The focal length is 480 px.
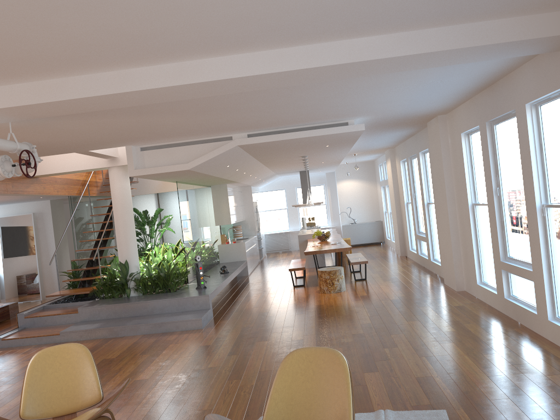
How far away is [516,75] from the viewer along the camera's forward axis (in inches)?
191

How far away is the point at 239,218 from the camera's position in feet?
43.3

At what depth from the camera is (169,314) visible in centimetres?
740

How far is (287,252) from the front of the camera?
52.9ft

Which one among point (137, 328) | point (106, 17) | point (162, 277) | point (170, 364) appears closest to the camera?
point (106, 17)

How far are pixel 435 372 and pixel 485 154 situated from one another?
9.61 feet

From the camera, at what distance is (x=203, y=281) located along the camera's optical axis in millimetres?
8157

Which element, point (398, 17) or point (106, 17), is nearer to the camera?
point (106, 17)

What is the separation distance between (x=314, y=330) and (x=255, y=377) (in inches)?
63.5

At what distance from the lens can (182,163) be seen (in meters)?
7.06

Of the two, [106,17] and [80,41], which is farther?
[80,41]

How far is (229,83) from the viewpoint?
3.84 meters

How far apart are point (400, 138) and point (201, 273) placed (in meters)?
4.91

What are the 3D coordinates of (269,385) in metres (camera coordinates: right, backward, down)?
(-0.10, -4.41, 1.60)

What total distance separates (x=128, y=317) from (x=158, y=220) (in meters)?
5.31

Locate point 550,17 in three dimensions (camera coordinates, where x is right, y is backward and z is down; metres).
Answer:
(1.97, -3.54, -1.41)

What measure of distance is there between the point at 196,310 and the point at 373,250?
7.69 m

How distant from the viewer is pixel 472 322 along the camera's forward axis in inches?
224

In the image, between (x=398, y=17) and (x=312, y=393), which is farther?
(x=398, y=17)

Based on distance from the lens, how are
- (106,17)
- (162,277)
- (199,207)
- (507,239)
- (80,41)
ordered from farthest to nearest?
(199,207) > (162,277) > (507,239) > (80,41) > (106,17)

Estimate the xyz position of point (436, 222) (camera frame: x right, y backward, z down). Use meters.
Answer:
(2.91, -9.05, 0.23)

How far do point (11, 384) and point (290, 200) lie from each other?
12149 mm

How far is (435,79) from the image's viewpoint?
16.0 feet
